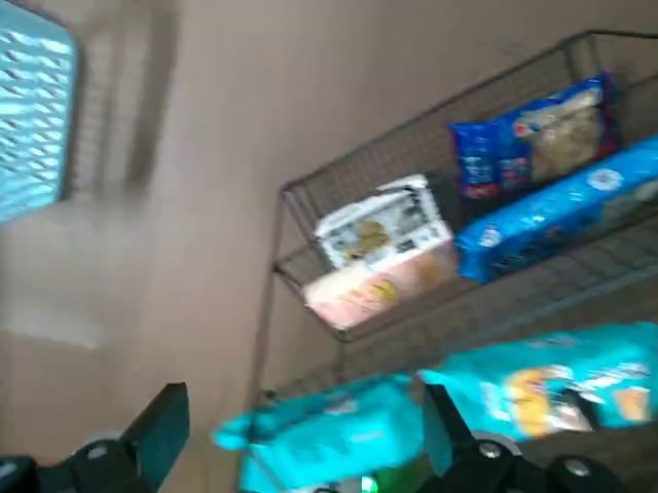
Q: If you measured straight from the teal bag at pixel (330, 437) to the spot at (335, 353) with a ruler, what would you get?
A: That's roughly 16.9 in.
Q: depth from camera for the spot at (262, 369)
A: Roughly 26.4 in from the viewpoint.
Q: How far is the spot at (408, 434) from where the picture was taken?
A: Roughly 9.1 in.
